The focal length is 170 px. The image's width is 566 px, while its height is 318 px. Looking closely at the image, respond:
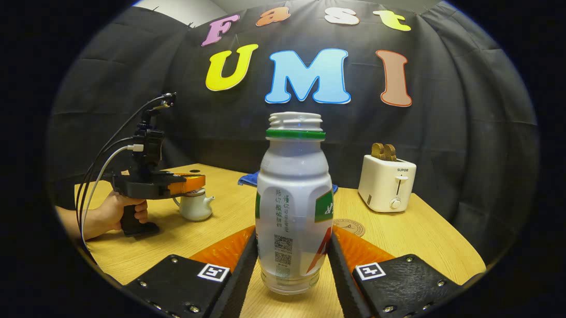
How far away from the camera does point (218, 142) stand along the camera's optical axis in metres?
0.78

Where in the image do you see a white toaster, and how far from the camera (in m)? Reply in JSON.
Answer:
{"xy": [386, 183], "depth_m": 0.371}

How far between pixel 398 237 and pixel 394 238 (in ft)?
0.04

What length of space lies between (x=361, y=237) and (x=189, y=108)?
102.2cm

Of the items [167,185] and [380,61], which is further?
[380,61]

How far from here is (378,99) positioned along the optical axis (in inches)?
21.67

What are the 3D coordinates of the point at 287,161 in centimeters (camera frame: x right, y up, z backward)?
(0.3, -0.2, -8.9)

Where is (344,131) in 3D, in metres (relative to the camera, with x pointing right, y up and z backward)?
(0.243, 0.125, -0.609)

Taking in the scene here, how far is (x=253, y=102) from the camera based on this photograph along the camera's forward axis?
0.69 metres

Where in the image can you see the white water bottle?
(294, 199)

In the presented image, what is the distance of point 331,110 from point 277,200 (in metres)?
0.61

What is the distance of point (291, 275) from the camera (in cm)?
9.9

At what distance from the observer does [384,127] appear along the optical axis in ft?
1.85

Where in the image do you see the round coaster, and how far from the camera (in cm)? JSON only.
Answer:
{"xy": [350, 226], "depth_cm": 33.5}

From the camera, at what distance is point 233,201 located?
0.46 meters

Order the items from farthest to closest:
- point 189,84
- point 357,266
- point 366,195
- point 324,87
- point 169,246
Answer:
point 189,84 → point 324,87 → point 366,195 → point 169,246 → point 357,266

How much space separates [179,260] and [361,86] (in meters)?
0.75

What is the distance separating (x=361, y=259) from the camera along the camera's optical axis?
7.5cm

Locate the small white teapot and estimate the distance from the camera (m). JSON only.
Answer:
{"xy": [196, 208], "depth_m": 0.310}

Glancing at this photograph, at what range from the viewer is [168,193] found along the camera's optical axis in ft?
0.78

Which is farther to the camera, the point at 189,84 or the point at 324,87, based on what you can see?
the point at 189,84
